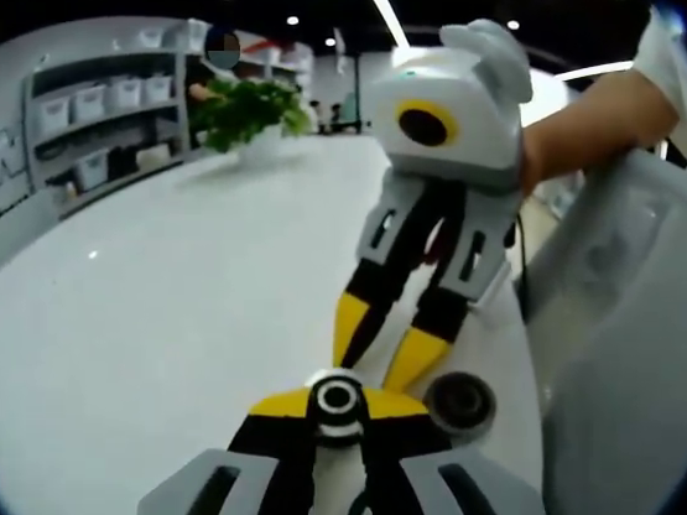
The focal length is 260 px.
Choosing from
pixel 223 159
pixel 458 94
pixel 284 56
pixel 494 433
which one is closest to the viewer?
pixel 458 94

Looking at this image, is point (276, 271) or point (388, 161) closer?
point (276, 271)

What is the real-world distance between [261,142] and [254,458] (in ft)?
2.523

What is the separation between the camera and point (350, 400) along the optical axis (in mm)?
115

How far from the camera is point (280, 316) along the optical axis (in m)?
0.199

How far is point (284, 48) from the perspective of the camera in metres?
2.887

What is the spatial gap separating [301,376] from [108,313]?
21.9 centimetres

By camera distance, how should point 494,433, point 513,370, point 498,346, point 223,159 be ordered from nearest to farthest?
point 494,433 → point 513,370 → point 498,346 → point 223,159

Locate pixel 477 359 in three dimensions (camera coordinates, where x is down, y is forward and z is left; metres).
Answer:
(0.070, 0.157, -0.094)

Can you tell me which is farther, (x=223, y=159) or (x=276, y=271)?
(x=223, y=159)

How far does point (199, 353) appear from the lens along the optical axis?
6.34 inches

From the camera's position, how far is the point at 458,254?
121 mm

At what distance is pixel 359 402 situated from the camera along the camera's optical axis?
0.372 feet

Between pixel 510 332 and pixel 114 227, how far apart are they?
2.222 feet

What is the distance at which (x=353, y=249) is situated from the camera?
0.953ft

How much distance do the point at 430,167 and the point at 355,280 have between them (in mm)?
76

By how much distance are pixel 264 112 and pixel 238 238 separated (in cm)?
47.6

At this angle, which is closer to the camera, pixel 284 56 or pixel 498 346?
pixel 498 346

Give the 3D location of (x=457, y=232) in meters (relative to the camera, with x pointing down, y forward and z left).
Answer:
(-0.014, 0.130, -0.060)

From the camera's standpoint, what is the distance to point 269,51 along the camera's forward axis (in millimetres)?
2439

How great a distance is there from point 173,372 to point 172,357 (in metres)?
0.015

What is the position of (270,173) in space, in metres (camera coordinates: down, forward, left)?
(-0.219, 0.643, 0.188)

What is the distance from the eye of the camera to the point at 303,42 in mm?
3329
